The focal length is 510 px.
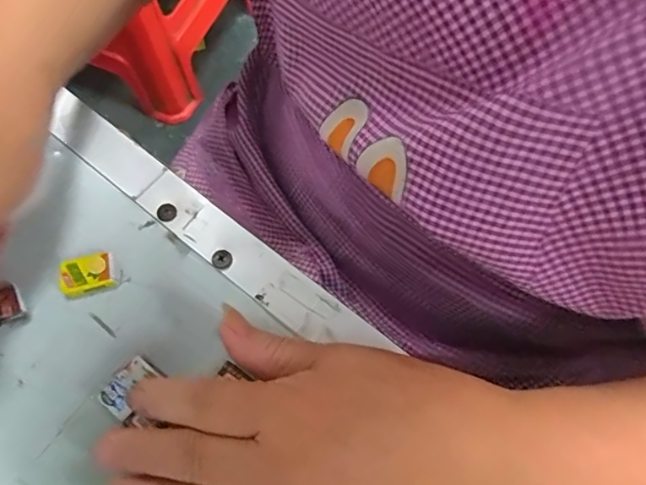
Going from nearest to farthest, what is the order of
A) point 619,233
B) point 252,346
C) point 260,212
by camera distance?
1. point 619,233
2. point 252,346
3. point 260,212

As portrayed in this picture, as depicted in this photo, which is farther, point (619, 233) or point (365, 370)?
point (365, 370)

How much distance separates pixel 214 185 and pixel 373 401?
210mm

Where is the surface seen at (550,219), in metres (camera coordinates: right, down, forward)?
(0.074, -0.008, 0.169)

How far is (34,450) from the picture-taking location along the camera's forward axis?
223mm

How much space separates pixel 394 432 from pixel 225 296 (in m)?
0.105

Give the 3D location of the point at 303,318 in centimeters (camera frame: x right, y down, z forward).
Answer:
(-0.9, 3.6, 24.1)

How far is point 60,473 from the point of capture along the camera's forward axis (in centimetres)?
21.9

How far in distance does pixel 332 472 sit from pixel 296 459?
0.043 feet

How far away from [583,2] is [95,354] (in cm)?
23.2

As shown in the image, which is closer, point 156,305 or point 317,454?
point 317,454

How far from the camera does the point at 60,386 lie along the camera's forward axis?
0.761 ft

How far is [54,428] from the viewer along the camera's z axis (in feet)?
0.741

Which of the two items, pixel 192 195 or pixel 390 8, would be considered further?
pixel 192 195

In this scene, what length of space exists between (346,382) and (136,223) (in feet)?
0.459

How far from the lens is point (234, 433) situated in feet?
0.614

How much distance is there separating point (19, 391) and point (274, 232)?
0.517ft

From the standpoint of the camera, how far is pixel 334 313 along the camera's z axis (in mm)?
240

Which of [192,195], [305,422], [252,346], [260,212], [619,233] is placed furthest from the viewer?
[260,212]

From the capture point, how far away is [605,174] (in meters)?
0.154

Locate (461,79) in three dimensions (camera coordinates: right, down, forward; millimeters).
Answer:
(46, -54, 171)

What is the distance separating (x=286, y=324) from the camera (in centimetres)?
24.1

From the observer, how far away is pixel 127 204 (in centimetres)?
26.2
